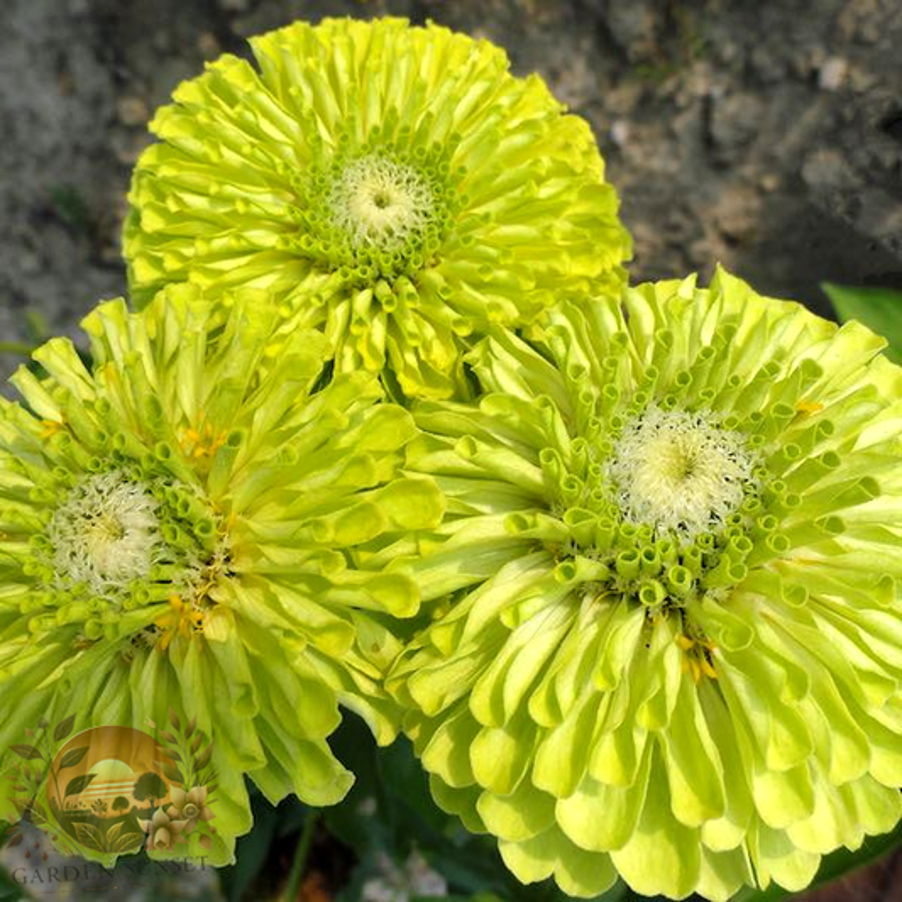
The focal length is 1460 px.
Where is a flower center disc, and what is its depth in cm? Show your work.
Pixel: (679, 473)
Edge pixels: (611, 459), (743, 483)
Span in pixels = sqrt((743 - 611)^2 + (483 - 459)^2) = 134 px
Physical span: about 2.1 cm
Depth = focal length * physical span / span in pixels = 1460 * 2.1 / 134 = 22.9 cm
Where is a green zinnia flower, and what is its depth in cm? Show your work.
Pixel: (376, 192)
Edge pixels: (139, 161), (623, 229)
Span in pixels = sqrt((623 - 139)^2 + (229 - 161)^2) = 489 px
Physical span: about 8.9 cm
Depth = focal length * physical span / span in pixels = 1460 * 8.9 / 489 = 26.6 cm
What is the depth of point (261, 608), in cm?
22.1
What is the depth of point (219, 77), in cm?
27.5
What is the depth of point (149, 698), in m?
0.224
